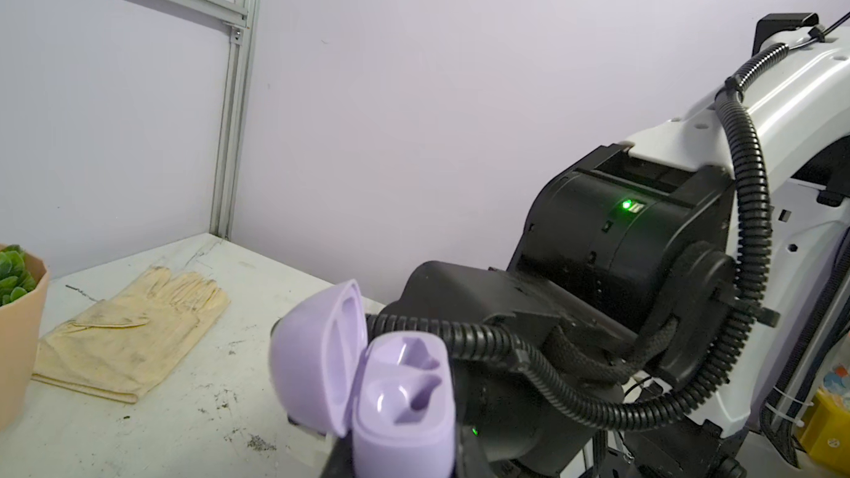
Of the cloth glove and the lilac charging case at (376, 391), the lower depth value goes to the lilac charging case.
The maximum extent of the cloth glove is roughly 8.6 in.
